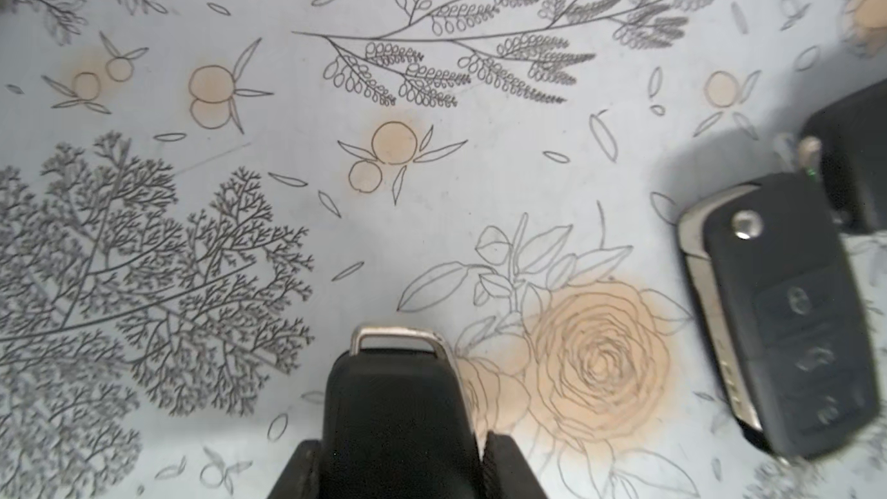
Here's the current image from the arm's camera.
Operator: What's the physical length of the black Audi key fob seen at (780, 302)? Reply in plain English.
Robot: About 6.4 centimetres, I think.
Operator: Guess how far the black Audi key fob seen at (780, 302) is from the lens. Reply in plain English.
Robot: Around 10.2 centimetres.
